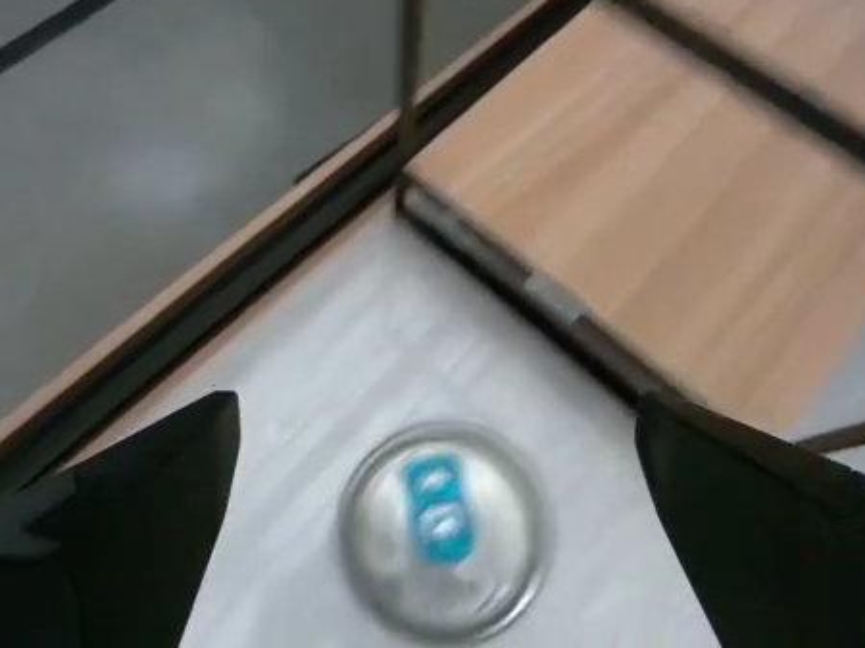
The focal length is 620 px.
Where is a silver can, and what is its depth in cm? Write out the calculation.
Pixel: (443, 522)
Endpoints: (339, 532), (548, 532)
Apparent span = 548 - 339 = 209 px
Actual span ≈ 9.1 cm
Depth = focal length * actual span / apparent span = 620 * 9.1 / 209 = 27.0 cm
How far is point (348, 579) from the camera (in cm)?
26.2
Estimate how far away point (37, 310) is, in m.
1.203
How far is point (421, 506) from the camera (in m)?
0.272
